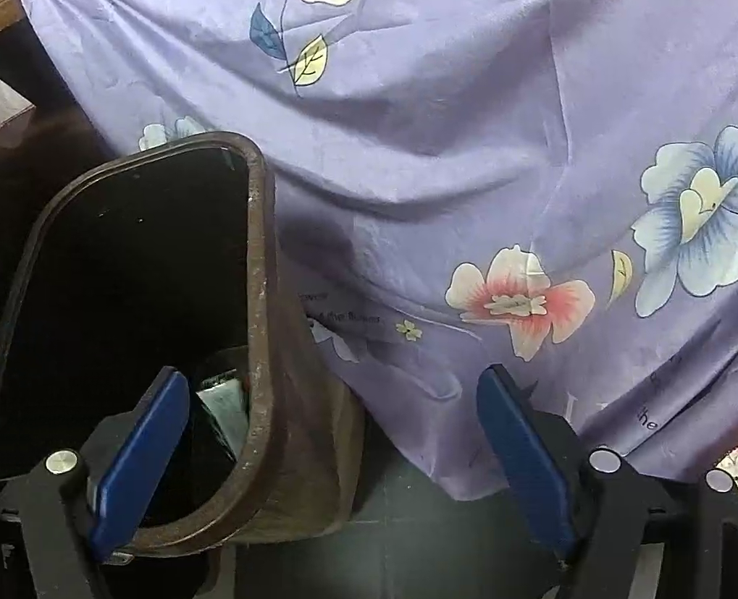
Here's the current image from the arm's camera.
- Order the surface at (357, 430) and the surface at (258, 453) by distance to the camera: which is closest?
= surface at (258, 453)
- I'd like to know the distance between the surface at (635, 0) and the surface at (357, 430). (in centimetres) Number only.
= 56.0
- Along the viewing direction, how far away is the surface at (119, 487), in centimetres? Number only.
= 7.0
- Check whether the distance from the camera to the surface at (615, 379) exceeds 13 centimetres. Return a boolean.
= True
